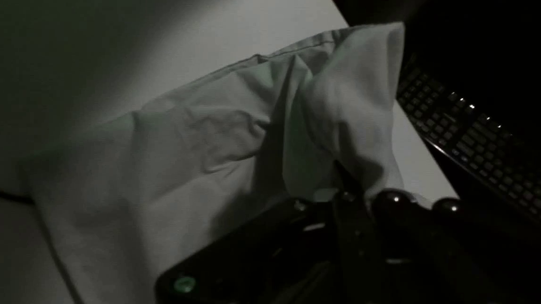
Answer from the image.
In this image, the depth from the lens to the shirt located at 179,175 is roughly 9 in.
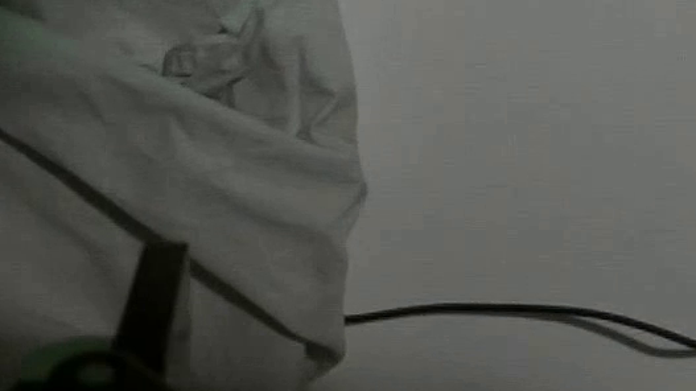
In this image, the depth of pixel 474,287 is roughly 18 in.
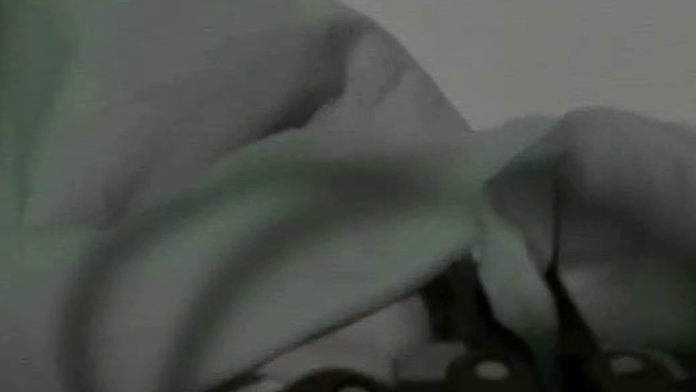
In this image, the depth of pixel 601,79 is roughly 11 in.
